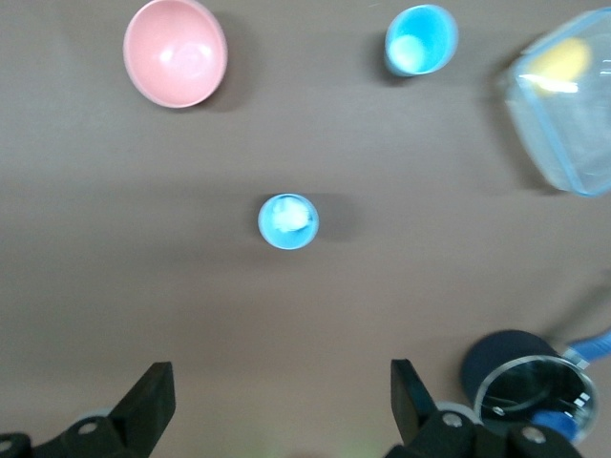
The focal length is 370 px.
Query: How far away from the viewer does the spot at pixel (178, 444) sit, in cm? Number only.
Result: 69.2
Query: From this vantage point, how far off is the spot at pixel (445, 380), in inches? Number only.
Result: 24.8
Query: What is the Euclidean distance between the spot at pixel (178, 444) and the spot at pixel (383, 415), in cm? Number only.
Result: 38.9
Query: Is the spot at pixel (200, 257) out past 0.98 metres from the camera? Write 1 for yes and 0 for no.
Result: 0
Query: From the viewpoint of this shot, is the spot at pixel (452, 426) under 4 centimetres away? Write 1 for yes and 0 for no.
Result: 0
